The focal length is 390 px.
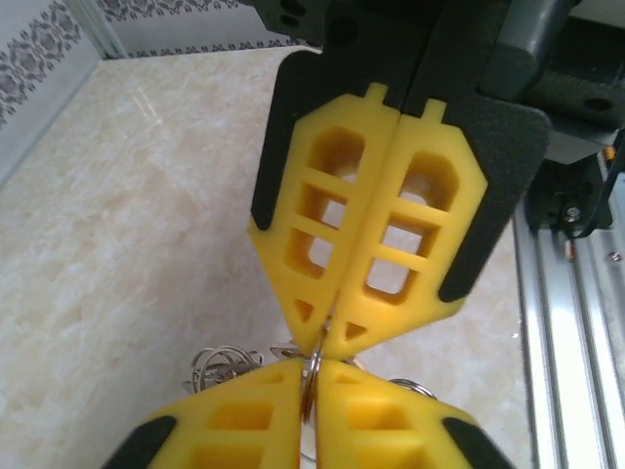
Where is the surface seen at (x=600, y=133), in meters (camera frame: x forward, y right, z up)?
(0.099, 0.077, 0.027)

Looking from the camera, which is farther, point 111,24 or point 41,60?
point 111,24

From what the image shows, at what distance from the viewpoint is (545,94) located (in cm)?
9.3

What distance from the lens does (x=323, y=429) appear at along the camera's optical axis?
0.062 metres

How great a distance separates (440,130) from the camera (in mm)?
71

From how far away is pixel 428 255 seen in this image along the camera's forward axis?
0.079 meters

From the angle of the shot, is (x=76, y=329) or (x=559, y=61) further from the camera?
(x=76, y=329)

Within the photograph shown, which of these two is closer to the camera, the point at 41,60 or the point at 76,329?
the point at 76,329

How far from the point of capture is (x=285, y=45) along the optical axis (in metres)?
0.647

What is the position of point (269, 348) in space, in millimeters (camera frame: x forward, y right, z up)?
(359, -34, -103)

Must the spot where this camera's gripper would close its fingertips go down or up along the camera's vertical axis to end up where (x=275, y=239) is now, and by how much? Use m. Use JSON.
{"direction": "up", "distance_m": 0.034}

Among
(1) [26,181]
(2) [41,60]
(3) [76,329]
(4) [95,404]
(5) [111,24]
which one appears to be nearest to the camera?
(4) [95,404]

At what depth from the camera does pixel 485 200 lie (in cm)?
7.3

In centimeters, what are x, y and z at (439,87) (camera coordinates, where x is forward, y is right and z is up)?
(6.9, 2.4, 2.7)

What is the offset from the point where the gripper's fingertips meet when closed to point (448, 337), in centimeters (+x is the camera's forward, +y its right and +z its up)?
(23.7, 12.3, -5.2)

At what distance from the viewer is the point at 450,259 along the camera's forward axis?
0.078 metres

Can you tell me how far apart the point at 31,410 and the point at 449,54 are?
468 millimetres

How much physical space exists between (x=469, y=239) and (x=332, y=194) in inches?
1.16

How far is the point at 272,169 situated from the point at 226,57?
0.658 m

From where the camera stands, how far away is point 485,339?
0.324 meters

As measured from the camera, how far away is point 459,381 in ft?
1.020

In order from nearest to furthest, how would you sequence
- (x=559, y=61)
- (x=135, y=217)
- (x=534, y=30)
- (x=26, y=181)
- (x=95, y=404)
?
(x=534, y=30) < (x=559, y=61) < (x=95, y=404) < (x=135, y=217) < (x=26, y=181)

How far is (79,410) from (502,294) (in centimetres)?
40.8

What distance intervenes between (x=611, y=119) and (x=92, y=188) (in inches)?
23.01

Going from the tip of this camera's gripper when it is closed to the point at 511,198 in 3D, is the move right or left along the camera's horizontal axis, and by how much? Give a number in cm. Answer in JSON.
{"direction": "right", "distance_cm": 3.8}

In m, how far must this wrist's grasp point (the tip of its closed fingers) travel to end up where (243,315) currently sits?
0.299

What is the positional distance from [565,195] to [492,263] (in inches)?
3.90
